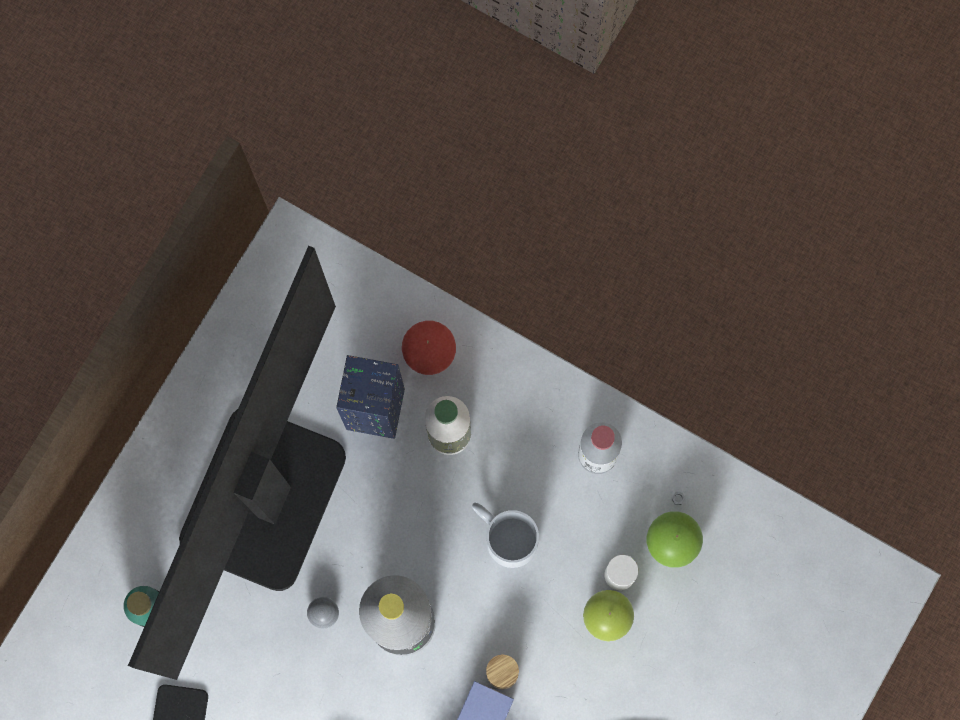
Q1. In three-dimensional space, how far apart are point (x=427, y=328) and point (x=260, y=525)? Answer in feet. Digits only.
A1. 1.1

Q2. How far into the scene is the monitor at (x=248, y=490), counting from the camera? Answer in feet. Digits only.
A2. 8.6

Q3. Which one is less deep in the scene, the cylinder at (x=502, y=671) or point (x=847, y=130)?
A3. cylinder at (x=502, y=671)

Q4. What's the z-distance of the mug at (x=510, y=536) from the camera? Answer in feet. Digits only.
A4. 9.5

